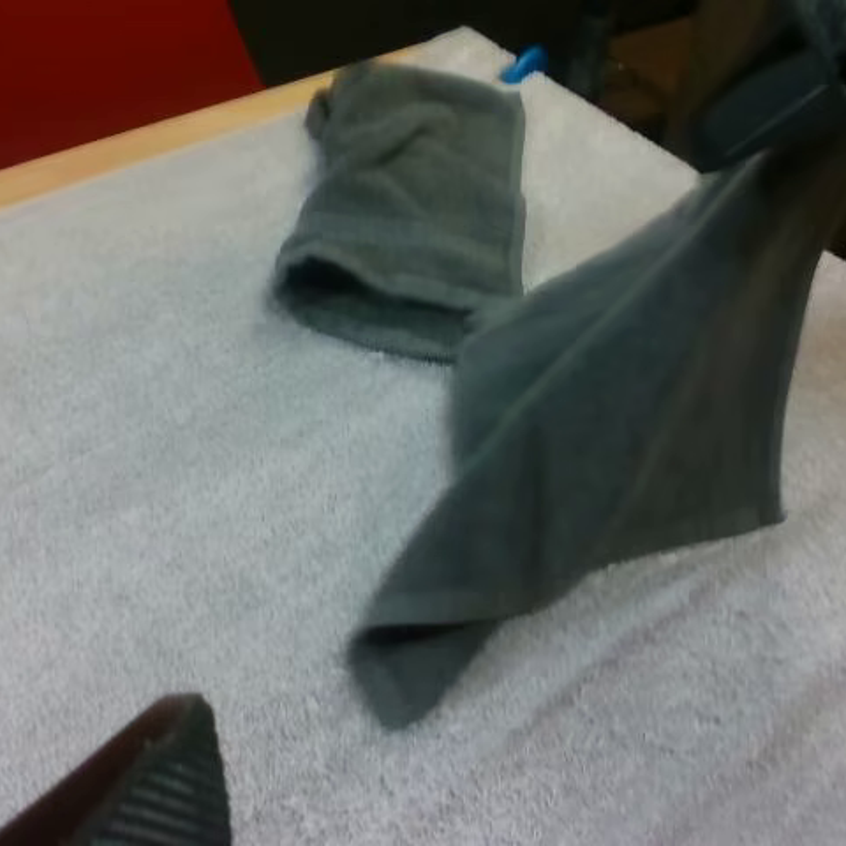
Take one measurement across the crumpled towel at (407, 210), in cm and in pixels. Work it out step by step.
Real size ≈ 13.1 cm
Opposite edges: (311, 191), (524, 235)
Size in pixels = √((524 - 311)² + (235 - 191)²) = 217 px
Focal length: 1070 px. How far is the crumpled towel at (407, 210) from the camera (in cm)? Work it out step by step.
Depth = focal length × real size / size in pixels = 1070 × 13.1 / 217 = 64.6 cm
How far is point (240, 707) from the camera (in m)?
0.426
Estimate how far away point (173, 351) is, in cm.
55.9
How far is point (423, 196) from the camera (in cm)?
65.6
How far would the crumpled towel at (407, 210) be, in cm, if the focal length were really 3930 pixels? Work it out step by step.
Depth = focal length × real size / size in pixels = 3930 × 13.1 / 217 = 237.2 cm
